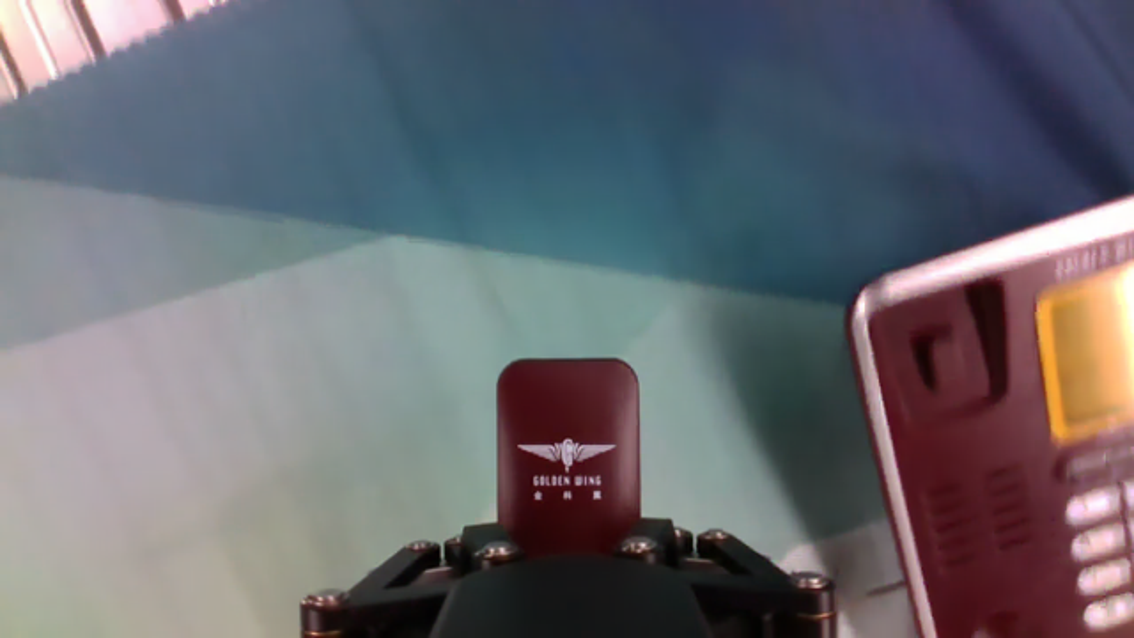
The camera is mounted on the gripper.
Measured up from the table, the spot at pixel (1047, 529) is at 1.6 inches.
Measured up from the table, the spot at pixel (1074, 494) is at 1.7 inches.
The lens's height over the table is 14.6 inches.
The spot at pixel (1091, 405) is 1.9 inches above the table.
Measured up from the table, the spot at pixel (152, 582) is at 0.0 inches.
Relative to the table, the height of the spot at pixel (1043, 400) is 1.9 inches.
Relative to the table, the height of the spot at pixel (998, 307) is 2.0 inches.
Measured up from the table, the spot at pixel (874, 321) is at 1.9 inches.
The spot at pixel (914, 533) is 1.5 inches above the table.
